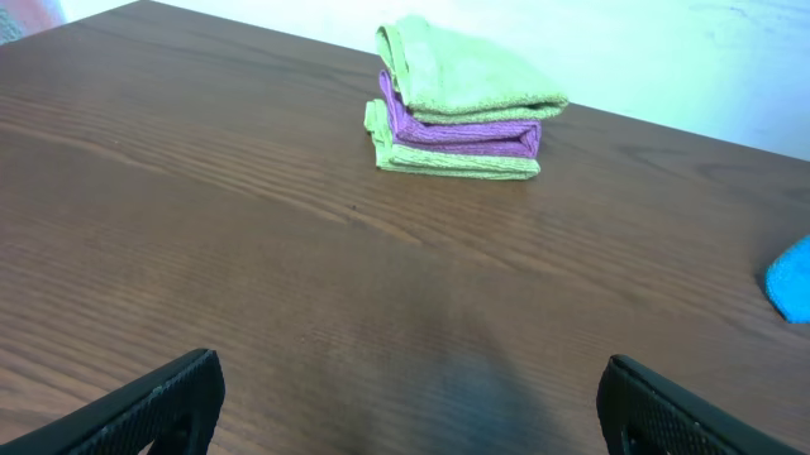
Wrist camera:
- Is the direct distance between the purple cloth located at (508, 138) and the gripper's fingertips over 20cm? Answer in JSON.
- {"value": true}
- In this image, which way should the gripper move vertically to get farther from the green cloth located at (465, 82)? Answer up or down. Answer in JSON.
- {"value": "down"}
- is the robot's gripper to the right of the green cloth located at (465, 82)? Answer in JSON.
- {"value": false}
